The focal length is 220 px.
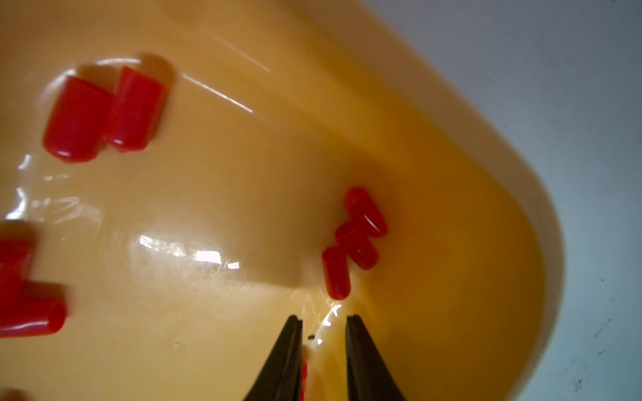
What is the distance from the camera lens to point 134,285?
94mm

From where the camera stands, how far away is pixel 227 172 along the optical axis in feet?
0.29

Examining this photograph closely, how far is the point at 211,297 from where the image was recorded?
0.338 ft

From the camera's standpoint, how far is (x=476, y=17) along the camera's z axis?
0.300 feet

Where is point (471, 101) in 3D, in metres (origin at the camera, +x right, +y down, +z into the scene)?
(0.069, -0.041, 0.103)

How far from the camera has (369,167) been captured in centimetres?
10.1

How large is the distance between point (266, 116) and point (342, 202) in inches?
1.83

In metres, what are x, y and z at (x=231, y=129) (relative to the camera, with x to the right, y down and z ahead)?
(-0.033, -0.024, 0.083)

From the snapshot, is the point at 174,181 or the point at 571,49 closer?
the point at 174,181

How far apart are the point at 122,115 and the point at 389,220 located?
0.356ft

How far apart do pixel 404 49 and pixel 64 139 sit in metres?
0.12

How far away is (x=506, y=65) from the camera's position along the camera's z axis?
101 millimetres

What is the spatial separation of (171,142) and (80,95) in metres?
0.03

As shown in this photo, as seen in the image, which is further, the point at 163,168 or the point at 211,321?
the point at 211,321

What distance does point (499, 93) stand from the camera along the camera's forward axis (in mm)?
104

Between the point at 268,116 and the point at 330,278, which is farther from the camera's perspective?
the point at 330,278

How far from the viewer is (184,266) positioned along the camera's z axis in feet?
0.31
